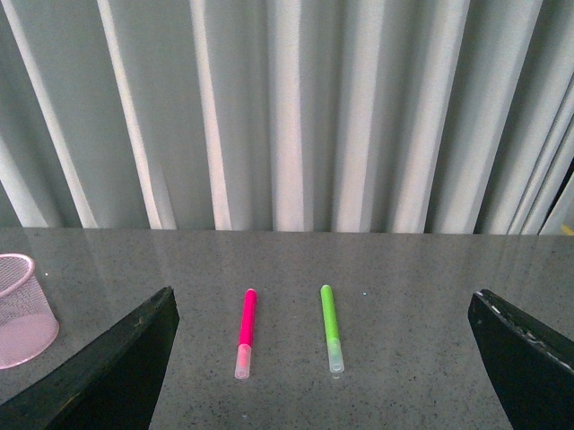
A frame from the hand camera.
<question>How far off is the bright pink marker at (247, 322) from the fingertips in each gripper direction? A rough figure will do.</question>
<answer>left: 58 mm, down: 266 mm, forward: 246 mm</answer>
